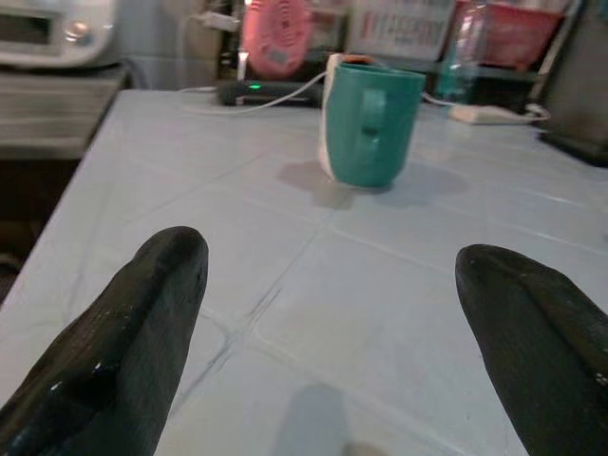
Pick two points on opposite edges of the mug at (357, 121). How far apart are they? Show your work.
Physical size: about 7.3 cm
Edge pixels: (321, 113), (412, 135)
Apparent size = sqrt((412 - 321)^2 + (135 - 113)^2) = 94 px
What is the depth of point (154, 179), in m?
0.306
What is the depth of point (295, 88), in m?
0.560
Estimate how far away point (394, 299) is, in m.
0.202
